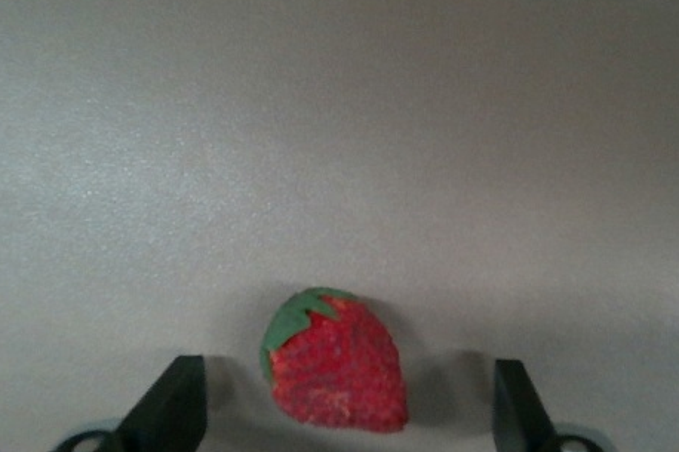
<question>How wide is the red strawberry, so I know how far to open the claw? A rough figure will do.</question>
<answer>0.03 m.</answer>
